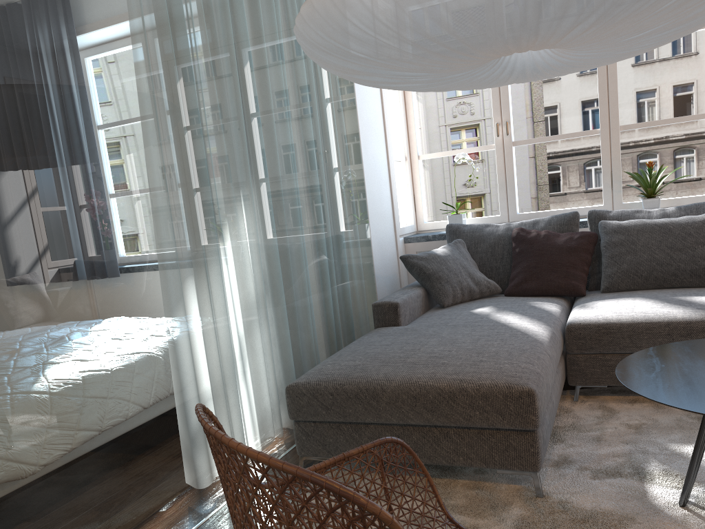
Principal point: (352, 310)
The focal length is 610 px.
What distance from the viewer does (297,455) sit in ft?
8.93

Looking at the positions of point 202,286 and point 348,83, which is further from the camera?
point 348,83

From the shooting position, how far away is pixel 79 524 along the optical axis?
172cm

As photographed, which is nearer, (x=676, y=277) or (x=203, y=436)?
(x=203, y=436)

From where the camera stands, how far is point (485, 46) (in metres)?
1.68

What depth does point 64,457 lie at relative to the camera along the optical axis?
168 centimetres

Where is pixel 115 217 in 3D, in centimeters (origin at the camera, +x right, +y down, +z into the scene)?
(-73, -29, 188)

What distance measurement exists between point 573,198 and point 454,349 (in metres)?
58.6

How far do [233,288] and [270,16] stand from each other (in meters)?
1.31

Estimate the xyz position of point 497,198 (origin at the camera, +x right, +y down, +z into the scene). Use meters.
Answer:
(14.17, -10.97, 59.52)

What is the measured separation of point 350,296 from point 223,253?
3.96 feet

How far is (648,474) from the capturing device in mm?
2166

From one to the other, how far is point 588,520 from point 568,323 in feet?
3.94

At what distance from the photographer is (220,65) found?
241 cm

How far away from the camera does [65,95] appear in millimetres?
1726

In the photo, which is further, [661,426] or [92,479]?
[661,426]

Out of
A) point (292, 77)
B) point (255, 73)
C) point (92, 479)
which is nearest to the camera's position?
point (92, 479)

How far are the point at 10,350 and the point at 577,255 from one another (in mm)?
2910

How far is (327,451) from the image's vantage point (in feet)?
7.83

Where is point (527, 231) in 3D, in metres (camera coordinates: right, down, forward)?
(1.05, -0.47, 3.66)

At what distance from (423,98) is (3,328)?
64.0 metres

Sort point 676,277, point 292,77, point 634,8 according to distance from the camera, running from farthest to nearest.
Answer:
point 676,277, point 292,77, point 634,8

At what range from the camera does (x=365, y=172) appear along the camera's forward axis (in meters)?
3.76
